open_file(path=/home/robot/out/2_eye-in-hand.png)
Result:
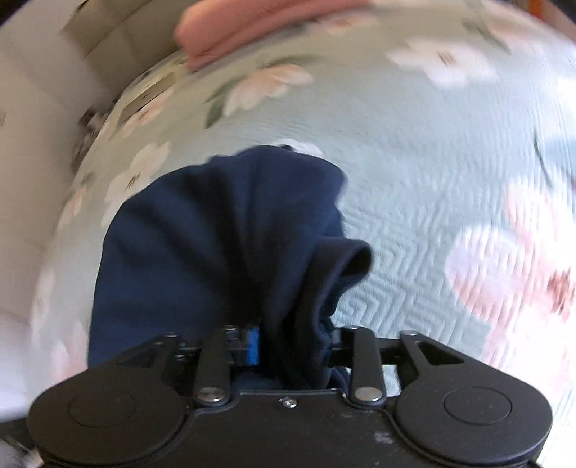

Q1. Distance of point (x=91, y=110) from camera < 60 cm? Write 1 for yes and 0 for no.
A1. 0

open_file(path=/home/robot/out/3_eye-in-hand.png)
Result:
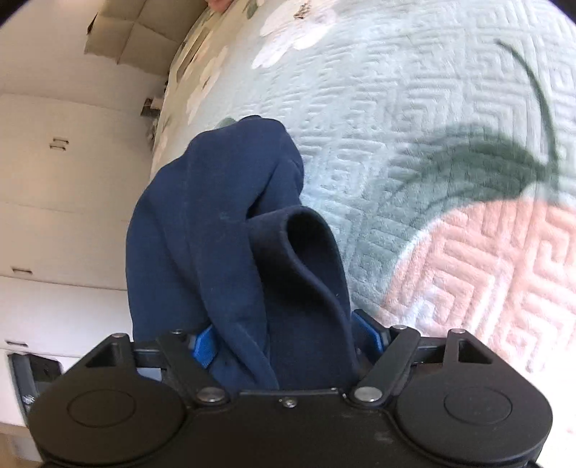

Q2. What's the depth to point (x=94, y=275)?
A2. 119.1 cm

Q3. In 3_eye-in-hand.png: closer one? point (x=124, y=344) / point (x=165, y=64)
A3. Point (x=124, y=344)

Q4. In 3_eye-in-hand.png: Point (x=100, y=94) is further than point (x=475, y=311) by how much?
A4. 127.2 cm

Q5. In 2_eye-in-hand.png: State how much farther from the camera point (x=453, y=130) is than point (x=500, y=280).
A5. 8.1 cm

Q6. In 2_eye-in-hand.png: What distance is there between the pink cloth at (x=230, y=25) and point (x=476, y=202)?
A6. 80.1 cm

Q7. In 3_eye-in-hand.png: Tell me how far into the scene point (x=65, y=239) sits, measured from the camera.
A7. 111.8 cm

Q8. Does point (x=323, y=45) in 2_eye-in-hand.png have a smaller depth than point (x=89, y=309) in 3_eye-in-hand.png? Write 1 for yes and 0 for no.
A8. 1

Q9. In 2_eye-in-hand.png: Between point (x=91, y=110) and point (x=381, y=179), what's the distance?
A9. 181.9 cm

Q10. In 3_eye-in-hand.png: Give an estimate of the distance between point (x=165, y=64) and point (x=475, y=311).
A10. 193.4 cm

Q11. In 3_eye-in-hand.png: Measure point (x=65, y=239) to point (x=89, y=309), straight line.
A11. 43.0 cm

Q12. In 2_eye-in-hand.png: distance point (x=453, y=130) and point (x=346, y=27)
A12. 49.4 cm

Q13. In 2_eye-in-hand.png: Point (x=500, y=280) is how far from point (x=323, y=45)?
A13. 55.6 cm

